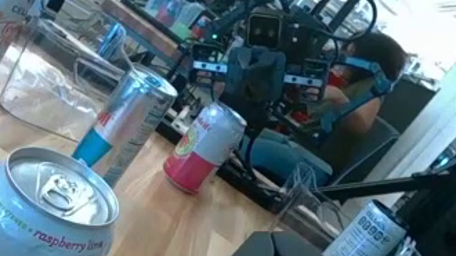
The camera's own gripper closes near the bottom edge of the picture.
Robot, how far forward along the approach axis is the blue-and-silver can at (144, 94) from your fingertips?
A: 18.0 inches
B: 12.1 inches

B: 12.1 inches

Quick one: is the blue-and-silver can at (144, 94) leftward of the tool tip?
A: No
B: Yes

B: Yes

